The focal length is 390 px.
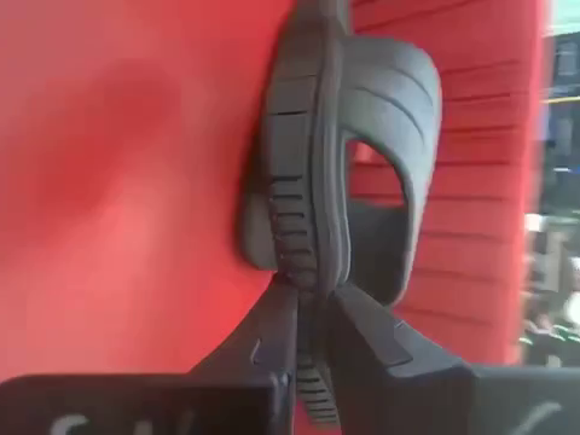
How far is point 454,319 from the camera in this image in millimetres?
288

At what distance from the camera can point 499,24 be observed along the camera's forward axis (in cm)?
30.9

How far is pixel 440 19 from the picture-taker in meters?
0.33

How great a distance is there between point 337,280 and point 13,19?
19.6 cm

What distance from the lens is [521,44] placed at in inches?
12.04

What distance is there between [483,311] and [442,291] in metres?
0.03

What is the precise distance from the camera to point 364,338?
6.9 centimetres

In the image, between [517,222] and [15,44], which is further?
[517,222]

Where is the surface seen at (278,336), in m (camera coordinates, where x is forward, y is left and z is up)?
(0.068, 0.002, -0.021)

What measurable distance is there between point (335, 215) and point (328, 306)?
2.3cm

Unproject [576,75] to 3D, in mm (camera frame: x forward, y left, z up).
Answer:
(2781, -2002, 991)

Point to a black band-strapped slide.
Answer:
(344, 157)

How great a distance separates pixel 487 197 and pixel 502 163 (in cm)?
2.8

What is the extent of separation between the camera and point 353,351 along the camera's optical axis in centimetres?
7.5

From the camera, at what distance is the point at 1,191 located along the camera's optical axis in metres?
0.18

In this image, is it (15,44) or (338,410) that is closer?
(338,410)

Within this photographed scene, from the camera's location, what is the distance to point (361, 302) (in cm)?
8.6
